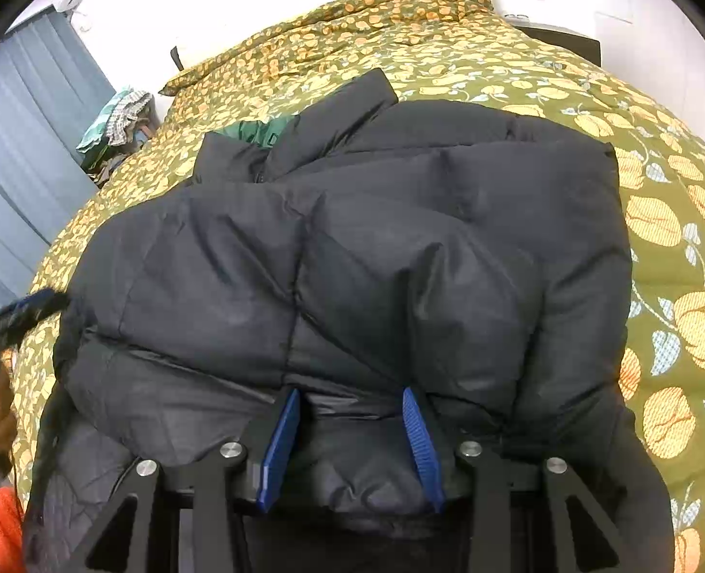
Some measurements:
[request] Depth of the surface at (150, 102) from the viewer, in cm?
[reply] 146.4 cm or so.
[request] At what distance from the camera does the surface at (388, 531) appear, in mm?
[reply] The surface at (388, 531) sits about 72 mm away.
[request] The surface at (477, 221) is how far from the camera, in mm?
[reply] The camera is 115 mm from the surface at (477, 221).
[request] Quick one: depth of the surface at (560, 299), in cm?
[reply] It's roughly 8.4 cm from the lens.
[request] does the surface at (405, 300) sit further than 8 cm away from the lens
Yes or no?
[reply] Yes
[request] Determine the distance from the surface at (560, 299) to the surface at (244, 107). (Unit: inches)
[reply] I get 30.1 in.
